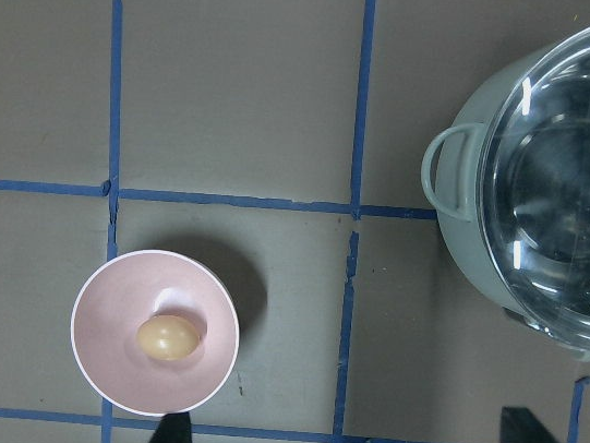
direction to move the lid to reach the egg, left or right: left
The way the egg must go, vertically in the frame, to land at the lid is up.
